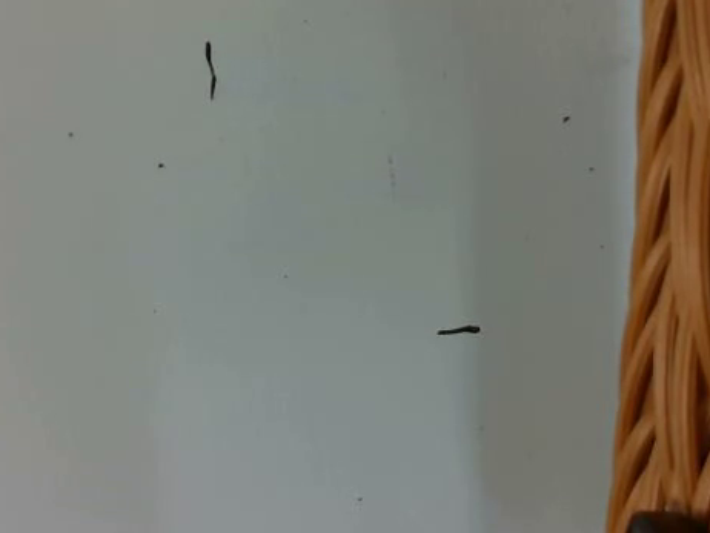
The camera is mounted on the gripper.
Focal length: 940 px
the spot at [494, 387] z distance from camera	283mm
Distance (the spot at [351, 481], the spot at [289, 155])	93mm
the spot at [329, 392] or the spot at [65, 9] farther away	The spot at [329, 392]
the spot at [289, 155] depth value	250mm
the spot at [351, 481] depth value	264mm
